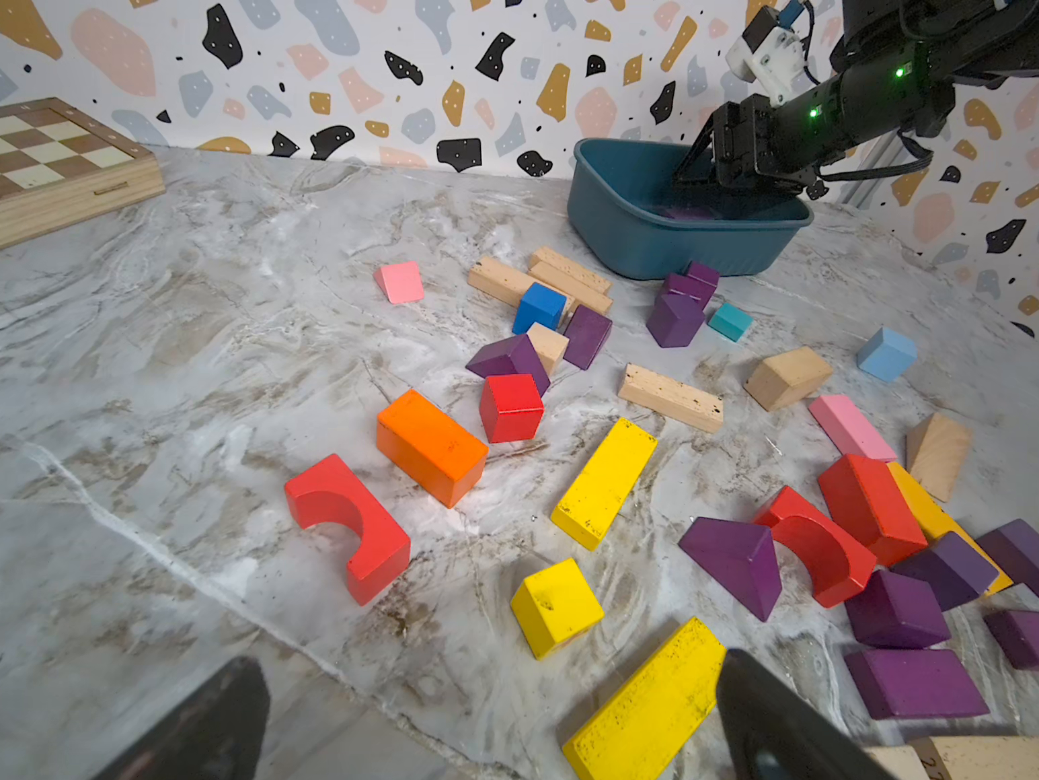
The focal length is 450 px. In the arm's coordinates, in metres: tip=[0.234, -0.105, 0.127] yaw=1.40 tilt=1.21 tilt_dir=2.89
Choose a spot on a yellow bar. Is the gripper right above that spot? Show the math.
Yellow bar: at (643, 713)
Where the gripper would land: (435, 756)
Offset right in the image ≈ 0.085 m
Offset up in the image ≈ 0.014 m
Image right, in the arm's axes = (cos(yaw), sin(yaw)) = (cos(1.40), sin(1.40)) = (0.170, 0.985)
Image up, in the arm's axes = (-sin(yaw), cos(yaw)) = (-0.985, 0.170)
Move = offset right * image right + offset up * image up = 0.085 * (0.170, 0.985) + 0.014 * (-0.985, 0.170) = (0.001, 0.086) m
Target = tip + move = (0.234, -0.105) + (0.001, 0.086) = (0.235, -0.019) m
Length of the move = sqrt(0.001^2 + 0.086^2) = 0.086 m
Lined up (within 0.02 m)? 0.086 >= 0.02, so no
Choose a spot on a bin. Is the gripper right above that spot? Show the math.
Bin: at (675, 232)
Where the gripper would land: (435, 756)
Offset right in the image ≈ 0.180 m
Offset up in the image ≈ 0.360 m
Image right, in the arm's axes = (cos(yaw), sin(yaw)) = (cos(1.40), sin(1.40)) = (0.170, 0.985)
Image up, in the arm's axes = (-sin(yaw), cos(yaw)) = (-0.985, 0.170)
Move = offset right * image right + offset up * image up = 0.180 * (0.170, 0.985) + 0.360 * (-0.985, 0.170) = (-0.324, 0.238) m
Target = tip + move = (0.234, -0.105) + (-0.324, 0.238) = (-0.090, 0.133) m
Length of the move = sqrt((-0.324)^2 + 0.238^2) = 0.402 m
Lined up (within 0.02 m)? 0.402 >= 0.02, so no
